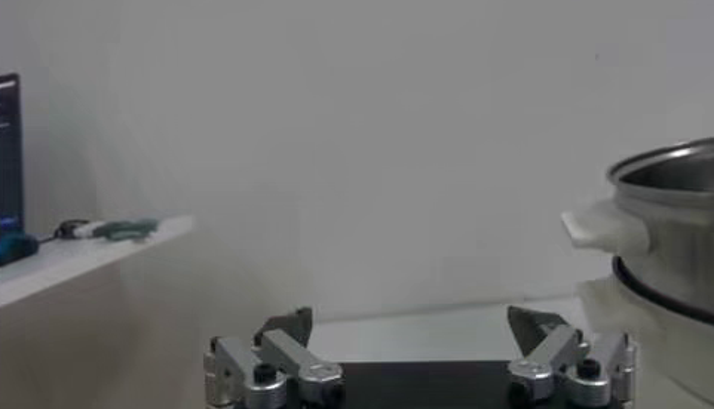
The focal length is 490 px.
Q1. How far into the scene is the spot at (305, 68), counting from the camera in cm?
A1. 70.5

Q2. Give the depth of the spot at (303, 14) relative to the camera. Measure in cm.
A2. 69.0

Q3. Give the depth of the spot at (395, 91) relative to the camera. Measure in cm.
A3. 68.3

